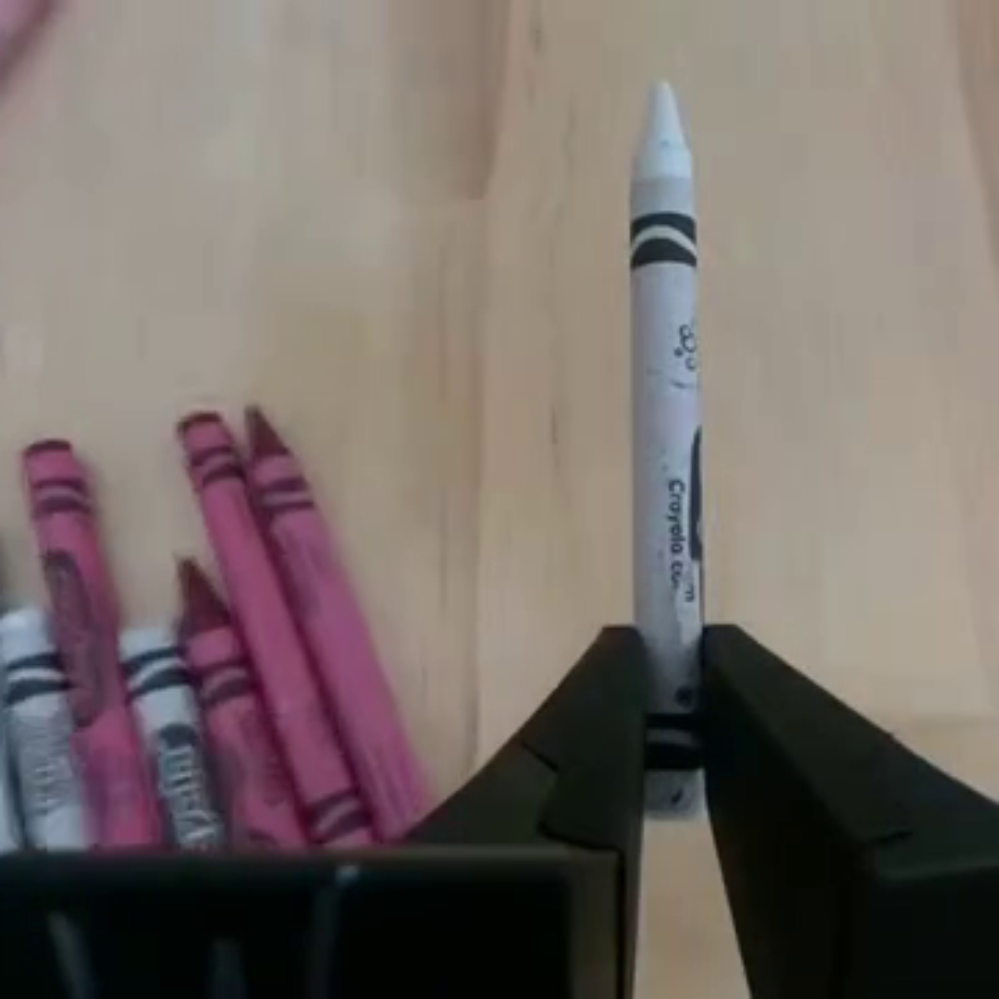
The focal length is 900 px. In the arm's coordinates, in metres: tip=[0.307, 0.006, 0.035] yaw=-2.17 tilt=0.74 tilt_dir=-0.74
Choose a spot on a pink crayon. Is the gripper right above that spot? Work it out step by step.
Pink crayon: pixel (328, 792)
Spot straight below the gripper: (624, 713)
Offset right in the image ≈ -0.046 m
Offset up in the image ≈ -0.014 m
Image right, in the arm's axes = (cos(yaw), sin(yaw)) = (cos(-2.17), sin(-2.17)) = (-0.564, -0.826)
Image up, in the arm's axes = (-sin(yaw), cos(yaw)) = (0.826, -0.564)
Move = offset right · image right + offset up · image up = -0.046 · (-0.564, -0.826) + (-0.014) · (0.826, -0.564) = (0.014, 0.046) m
New position = tip + move = (0.307, 0.006) + (0.014, 0.046) = (0.321, 0.052) m
Length of the move = √(0.014² + 0.046²) = 0.048 m
Lined up (within 0.02 m)? 0.048 ≥ 0.02, so no
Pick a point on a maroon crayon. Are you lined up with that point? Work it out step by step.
Maroon crayon: pixel (320, 595)
Spot straight below the gripper: (624, 713)
Offset right in the image ≈ -0.051 m
Offset up in the image ≈ 0.016 m
Image right, in the arm's axes = (cos(yaw), sin(yaw)) = (cos(-2.17), sin(-2.17)) = (-0.564, -0.826)
Image up, in the arm's axes = (-sin(yaw), cos(yaw)) = (0.826, -0.564)
Move = offset right · image right + offset up · image up = -0.051 · (-0.564, -0.826) + 0.016 · (0.826, -0.564) = (0.042, 0.033) m
New position = tip + move = (0.307, 0.006) + (0.042, 0.033) = (0.349, 0.039) m
Length of the move = √(0.042² + 0.033²) = 0.053 m
Lined up (within 0.02 m)? 0.053 ≥ 0.02, so no
